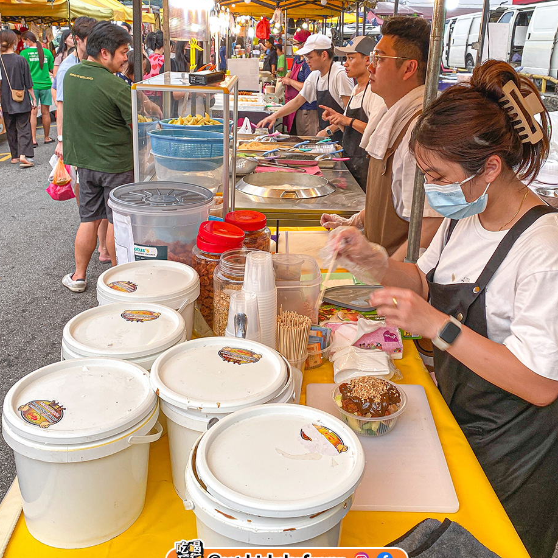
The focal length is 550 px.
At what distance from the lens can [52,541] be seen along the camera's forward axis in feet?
3.63

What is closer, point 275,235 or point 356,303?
point 356,303

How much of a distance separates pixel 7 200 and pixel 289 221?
5597mm

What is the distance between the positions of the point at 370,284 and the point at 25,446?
1611 mm

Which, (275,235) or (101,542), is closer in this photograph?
(101,542)

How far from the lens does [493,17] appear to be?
15.4 meters

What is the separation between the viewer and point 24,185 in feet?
27.3

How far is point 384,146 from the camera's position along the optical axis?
2.81 meters

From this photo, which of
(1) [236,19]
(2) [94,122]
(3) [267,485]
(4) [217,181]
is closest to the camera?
(3) [267,485]

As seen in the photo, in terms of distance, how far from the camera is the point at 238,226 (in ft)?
6.89

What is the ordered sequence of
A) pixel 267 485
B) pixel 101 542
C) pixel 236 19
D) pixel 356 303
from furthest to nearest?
pixel 236 19 → pixel 356 303 → pixel 101 542 → pixel 267 485

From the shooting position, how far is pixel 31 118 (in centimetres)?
1082

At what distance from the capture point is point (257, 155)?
4.96 meters

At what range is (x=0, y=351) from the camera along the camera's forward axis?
3916mm

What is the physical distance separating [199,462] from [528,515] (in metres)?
1.21

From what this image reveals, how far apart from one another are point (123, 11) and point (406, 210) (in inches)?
654

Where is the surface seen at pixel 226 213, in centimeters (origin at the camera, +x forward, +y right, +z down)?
(241, -23, -28)

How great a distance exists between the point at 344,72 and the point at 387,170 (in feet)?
13.9

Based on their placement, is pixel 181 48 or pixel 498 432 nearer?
pixel 498 432

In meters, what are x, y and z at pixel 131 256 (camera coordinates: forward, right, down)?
(2.02, -0.54, -0.08)

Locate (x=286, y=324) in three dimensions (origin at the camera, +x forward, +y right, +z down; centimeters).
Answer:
(167, 2, 14)

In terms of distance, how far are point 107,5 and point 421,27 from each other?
15993 millimetres

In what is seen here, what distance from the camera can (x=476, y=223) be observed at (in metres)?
1.73
